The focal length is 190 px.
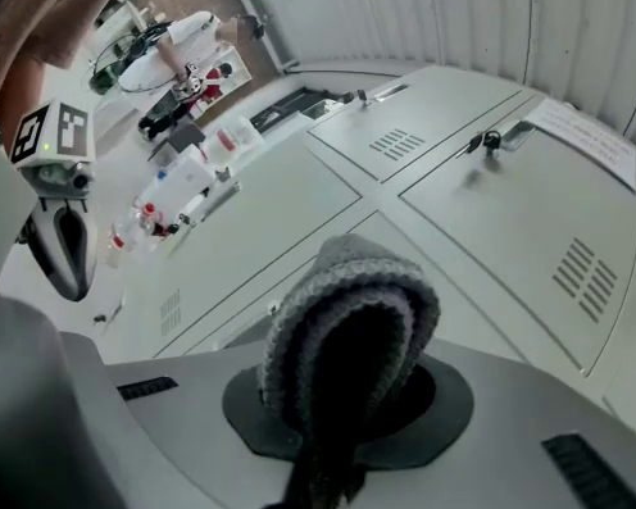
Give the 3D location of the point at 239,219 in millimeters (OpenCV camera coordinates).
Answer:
(-132, -55, 315)

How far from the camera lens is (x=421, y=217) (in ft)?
0.589

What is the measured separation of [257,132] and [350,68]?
63.07 inches

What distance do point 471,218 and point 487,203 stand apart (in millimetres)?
30

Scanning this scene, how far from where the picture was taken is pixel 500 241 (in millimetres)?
131

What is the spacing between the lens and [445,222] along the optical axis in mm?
165

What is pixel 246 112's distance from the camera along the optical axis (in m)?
3.313

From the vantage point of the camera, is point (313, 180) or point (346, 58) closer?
point (313, 180)

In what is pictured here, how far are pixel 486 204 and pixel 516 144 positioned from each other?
0.442 ft

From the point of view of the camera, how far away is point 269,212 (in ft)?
0.947

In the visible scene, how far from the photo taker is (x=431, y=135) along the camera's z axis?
224mm

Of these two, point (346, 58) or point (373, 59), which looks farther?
point (346, 58)

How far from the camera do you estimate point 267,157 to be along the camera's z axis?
1.271ft

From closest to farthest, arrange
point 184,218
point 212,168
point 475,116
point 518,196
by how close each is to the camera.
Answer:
point 518,196, point 475,116, point 184,218, point 212,168

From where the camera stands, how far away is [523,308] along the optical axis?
4.04 inches

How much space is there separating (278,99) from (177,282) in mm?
4206

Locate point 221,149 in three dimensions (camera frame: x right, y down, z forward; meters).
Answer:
(-0.792, -0.802, 1.356)

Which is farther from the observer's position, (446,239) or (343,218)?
(343,218)

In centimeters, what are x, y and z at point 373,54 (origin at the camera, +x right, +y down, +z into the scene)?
(55.3, -231.2, 149.9)

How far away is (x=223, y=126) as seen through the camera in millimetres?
1333

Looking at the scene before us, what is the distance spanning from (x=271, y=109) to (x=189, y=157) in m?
2.748

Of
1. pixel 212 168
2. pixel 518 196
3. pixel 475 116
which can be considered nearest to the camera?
pixel 518 196

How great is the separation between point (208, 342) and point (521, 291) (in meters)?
0.335
